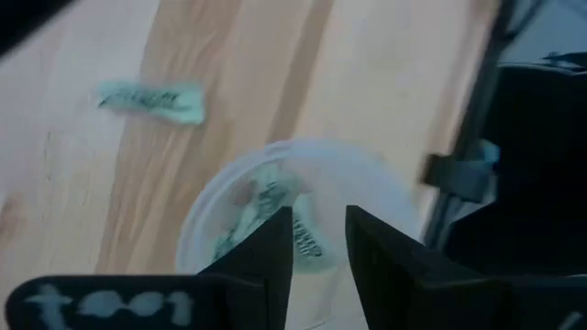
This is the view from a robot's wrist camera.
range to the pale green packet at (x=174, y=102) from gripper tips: 5.2 inches.
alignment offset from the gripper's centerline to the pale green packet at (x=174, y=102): Left: 3.4 inches, up: 1.2 inches.
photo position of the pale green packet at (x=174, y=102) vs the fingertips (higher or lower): Higher.
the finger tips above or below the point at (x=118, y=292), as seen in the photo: Above.
